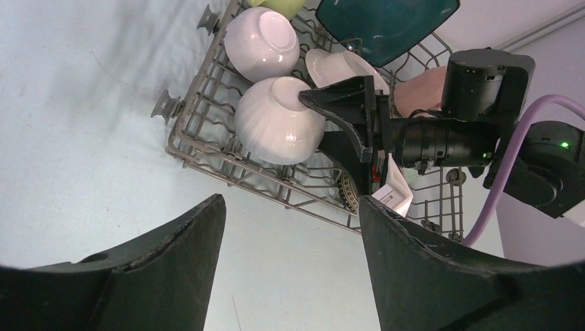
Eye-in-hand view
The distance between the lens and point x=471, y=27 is 77.5 cm.
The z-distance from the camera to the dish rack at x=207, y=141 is 36.8 cm.
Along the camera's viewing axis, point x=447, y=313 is 6.5 cm out.
